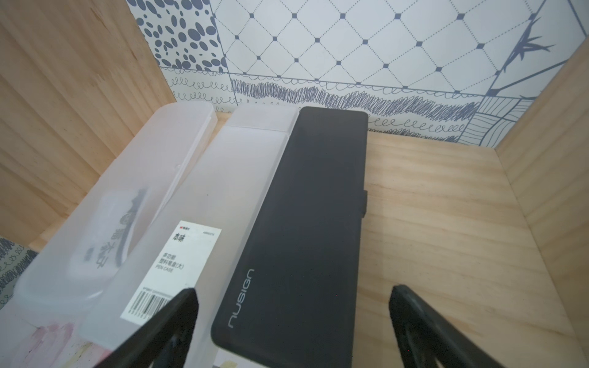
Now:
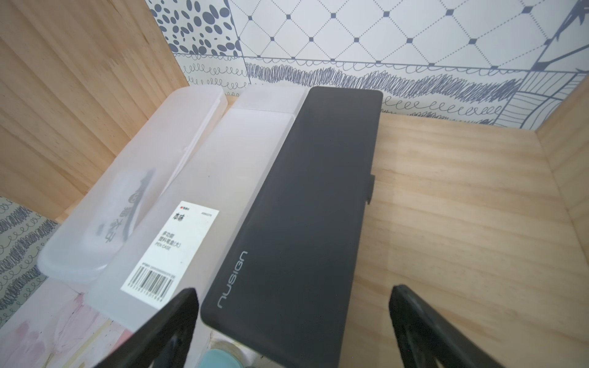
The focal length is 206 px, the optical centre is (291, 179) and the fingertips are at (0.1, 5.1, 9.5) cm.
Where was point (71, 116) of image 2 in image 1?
[53, 133]
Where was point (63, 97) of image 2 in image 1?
[44, 114]
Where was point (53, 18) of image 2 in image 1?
[38, 34]
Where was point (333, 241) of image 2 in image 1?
[336, 254]
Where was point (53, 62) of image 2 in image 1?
[35, 78]
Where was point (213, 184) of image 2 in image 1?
[212, 203]
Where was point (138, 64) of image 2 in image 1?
[126, 80]
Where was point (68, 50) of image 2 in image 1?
[53, 66]
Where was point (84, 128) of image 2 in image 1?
[66, 146]
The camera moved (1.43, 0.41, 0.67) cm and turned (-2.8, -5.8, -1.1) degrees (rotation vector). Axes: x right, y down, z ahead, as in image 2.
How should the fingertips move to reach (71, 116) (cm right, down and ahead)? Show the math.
Same point in image 1: (53, 133)
Lens distortion: small
With the camera's turn undone = (53, 133) rotated by (2.8, 5.8, 1.1) degrees = (95, 124)
Disparity in x = 95 - 71 = 24 px
Pixels from centre = 95 - 291 = -196 px
Depth = (focal length * move right - pixels from centre * move ahead) / disparity = (206 * 1.43 - (-196) * 0.67) / 24 = (294.58 - (-131.32)) / 24 = 425.9 / 24 = 17.7 cm
Right of the camera ~ -18.9 cm
Down from the camera ~ -5.1 cm
From the fingertips = (right, down, depth) - fingertips = (-18.9, -5.1, 17.7) - (0.1, 5.1, 9.5) = (-19.0, -10.2, 8.2) cm
Between the fingers? no
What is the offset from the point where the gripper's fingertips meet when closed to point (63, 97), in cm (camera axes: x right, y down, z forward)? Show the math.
Same point in image 1: (44, 114)
Lens distortion: small
With the camera's turn undone = (44, 114) rotated by (2.8, 5.8, 1.1) degrees = (87, 106)
Disparity in x = 87 - 63 = 24 px
Pixels from centre = 87 - 291 = -204 px
Depth = (focal length * move right - pixels from centre * move ahead) / disparity = (206 * 1.43 - (-204) * 0.67) / 24 = (294.58 - (-136.68)) / 24 = 431.26 / 24 = 18.0 cm
Right of the camera ~ -20.0 cm
Down from the camera ~ -6.7 cm
From the fingertips = (right, down, depth) - fingertips = (-20.0, -6.7, 18.0) - (0.1, 5.1, 9.5) = (-20.1, -11.8, 8.5) cm
Between the fingers? no
